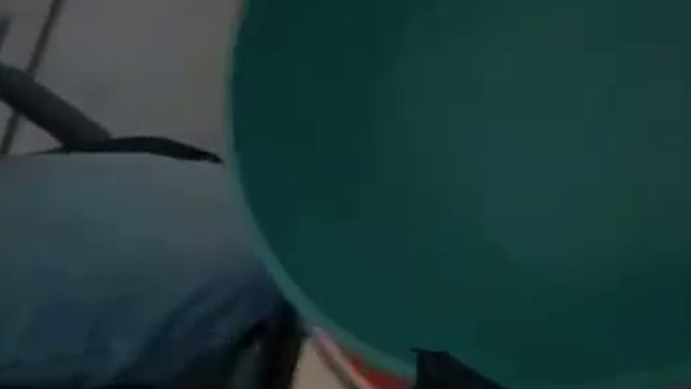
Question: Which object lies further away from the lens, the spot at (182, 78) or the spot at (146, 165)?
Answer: The spot at (182, 78)

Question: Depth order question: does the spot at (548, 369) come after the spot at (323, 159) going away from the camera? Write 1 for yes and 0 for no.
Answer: 0

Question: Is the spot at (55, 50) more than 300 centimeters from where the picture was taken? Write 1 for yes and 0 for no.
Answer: 0

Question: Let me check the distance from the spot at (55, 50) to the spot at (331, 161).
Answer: 200.2 centimeters

